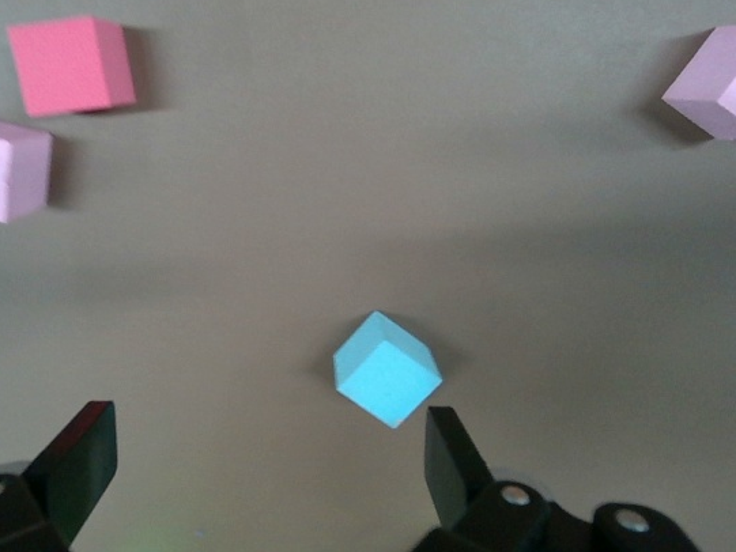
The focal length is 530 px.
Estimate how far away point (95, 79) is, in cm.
36.3
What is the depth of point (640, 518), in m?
0.095
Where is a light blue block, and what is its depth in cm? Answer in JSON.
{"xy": [385, 370], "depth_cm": 42.1}
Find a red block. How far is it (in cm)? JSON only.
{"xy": [70, 64], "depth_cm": 36.1}
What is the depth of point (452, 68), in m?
0.413
